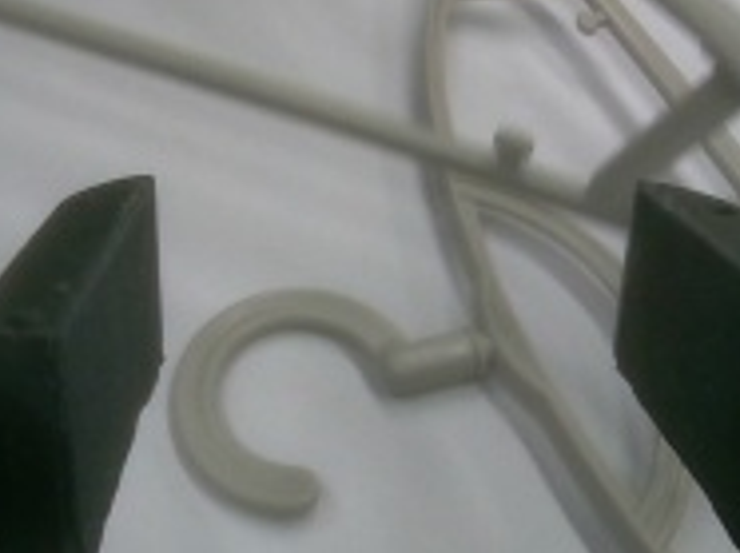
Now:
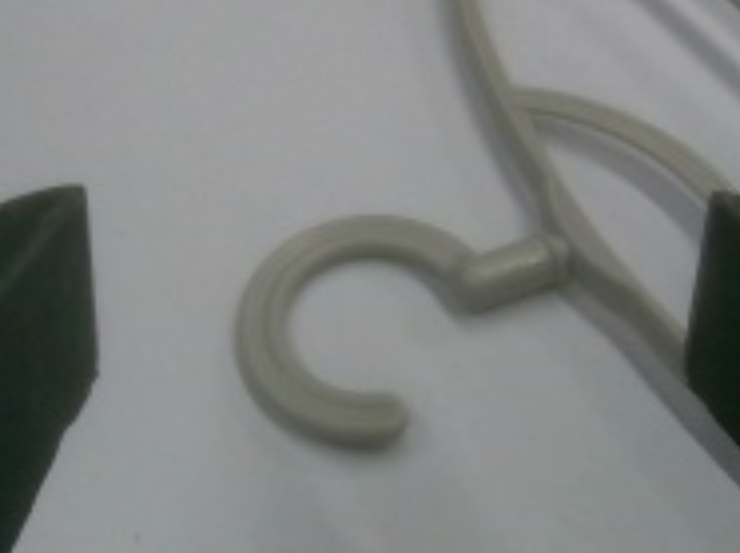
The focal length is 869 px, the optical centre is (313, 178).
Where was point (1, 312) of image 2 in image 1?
on the gripper
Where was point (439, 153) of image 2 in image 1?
[388, 232]
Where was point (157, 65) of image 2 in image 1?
[132, 111]
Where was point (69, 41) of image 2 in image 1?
[51, 76]
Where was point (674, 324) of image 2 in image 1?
[579, 430]
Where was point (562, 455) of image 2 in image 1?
[458, 545]
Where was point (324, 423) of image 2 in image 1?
[240, 490]
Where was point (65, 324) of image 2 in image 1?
on the gripper
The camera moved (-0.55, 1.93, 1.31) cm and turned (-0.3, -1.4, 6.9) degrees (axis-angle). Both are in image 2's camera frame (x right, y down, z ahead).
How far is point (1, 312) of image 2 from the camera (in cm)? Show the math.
In image 1: it moves with the camera, so can't triangulate
Estimated depth ≈ 7.6 cm
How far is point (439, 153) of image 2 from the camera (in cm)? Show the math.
In image 1: (388, 232)
Lens distortion: small
Without the rotation = (388, 232) rotated by (0.3, 1.4, -6.9) degrees = (415, 217)
Shift in y = 217 - 153 = 64 px
Pixels from centre = 217 - 178 = 39 px
Depth = (focal length · move down - pixels from centre · move ahead) / shift = (869 · 1.93 - 39 · 1.31) / 64 = (1677.17 - 51.09) / 64 = 1626.08 / 64 = 25.4 cm
